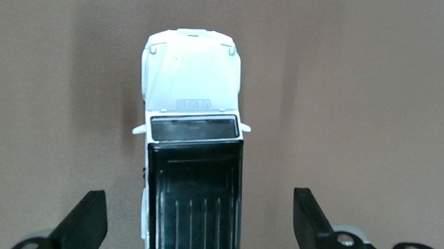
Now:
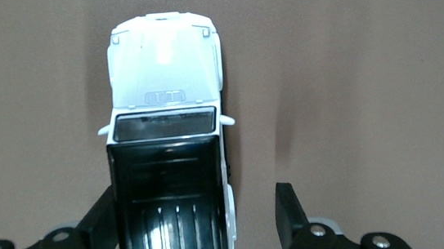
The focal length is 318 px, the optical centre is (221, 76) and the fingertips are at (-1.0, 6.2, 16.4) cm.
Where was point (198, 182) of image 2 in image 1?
[224, 179]
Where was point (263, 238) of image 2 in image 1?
[251, 230]
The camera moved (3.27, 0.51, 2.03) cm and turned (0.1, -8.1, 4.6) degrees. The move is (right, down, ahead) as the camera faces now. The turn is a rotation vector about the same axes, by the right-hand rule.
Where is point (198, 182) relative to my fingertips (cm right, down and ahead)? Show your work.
In image 1: (224, 179)
Lens distortion: small
Corrected for the turn = (224, 179) rotated by (-0.1, 8.1, -4.6) degrees = (278, 179)
Shift in x = 278 - 198 = 80 px
Pixels from centre = 278 - 221 = 57 px
Depth = (focal length * move right - pixels from centre * move ahead) / shift = (318 * 3.27 - 57 * 2.03) / 80 = (1039.86 - 115.71) / 80 = 924.15 / 80 = 11.6 cm
Right of the camera = (x - centre x) * depth / focal length = (198 - 221) * 11.6 / 318 = -0.8 cm
Down from the camera = (y - centre y) * depth / focal length = (182 - 76) * 11.6 / 318 = 3.9 cm
Offset = (right, down, depth) - fingertips = (-0.8, 3.9, 11.6) - (-1.0, 6.2, 16.4) = (0.2, -2.3, -4.8) cm
Between the fingers? no
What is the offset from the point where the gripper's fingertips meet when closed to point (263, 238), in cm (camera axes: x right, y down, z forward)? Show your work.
In image 1: (251, 230)
Lens distortion: small
Corrected for the turn = (251, 230) rotated by (-0.1, 8.1, -4.6) degrees = (310, 230)
Shift in x = 310 - 263 = 47 px
Pixels from centre = 310 - 221 = 89 px
Depth = (focal length * move right - pixels from centre * move ahead) / shift = (318 * 3.27 - 89 * 2.03) / 47 = (1039.86 - 180.67) / 47 = 859.19 / 47 = 18.3 cm
Right of the camera ≈ 2.4 cm
Down from the camera ≈ 9.5 cm
Offset = (right, down, depth) - fingertips = (2.4, 9.5, 18.3) - (-1.0, 6.2, 16.4) = (3.4, 3.3, 1.9) cm
Between the fingers? no
